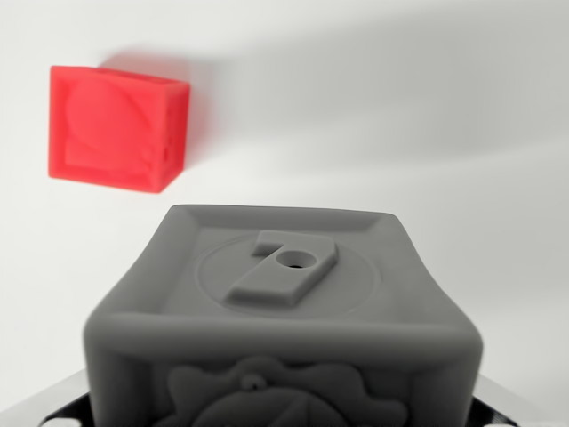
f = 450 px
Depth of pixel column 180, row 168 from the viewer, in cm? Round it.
27 centimeters
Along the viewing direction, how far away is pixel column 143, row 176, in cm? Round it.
22 centimeters
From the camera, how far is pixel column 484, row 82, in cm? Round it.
26 centimeters
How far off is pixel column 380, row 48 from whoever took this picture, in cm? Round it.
26 centimeters
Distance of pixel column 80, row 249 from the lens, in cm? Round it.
29 centimeters
